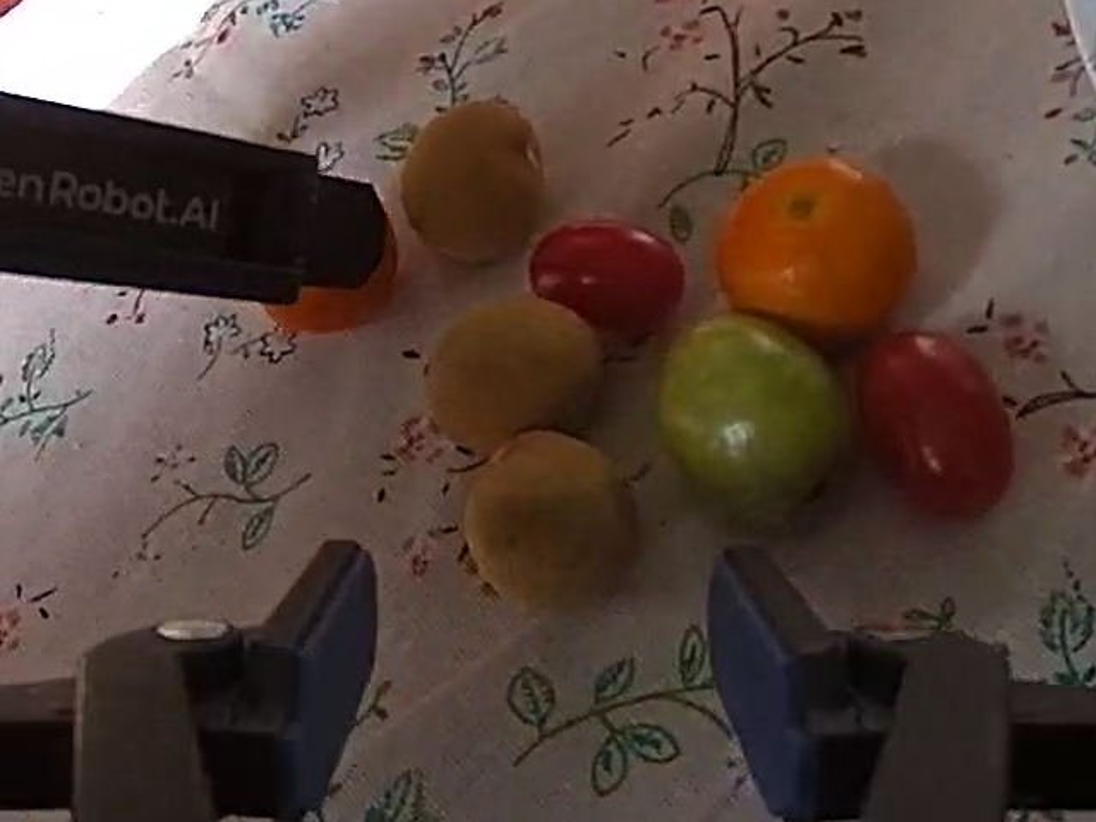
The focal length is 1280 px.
Counting the dull yellow-green fruit near (x=544, y=510) and the green fruit near (x=753, y=402), how many lie further right in the image than the green fruit near (x=753, y=402): none or one? Return JSON.
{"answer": "none"}
If the green fruit near (x=753, y=402) is dragged toward the dull yellow-green fruit near (x=544, y=510), which side of the green fruit near (x=753, y=402) trails, left or right? Return JSON.
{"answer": "right"}
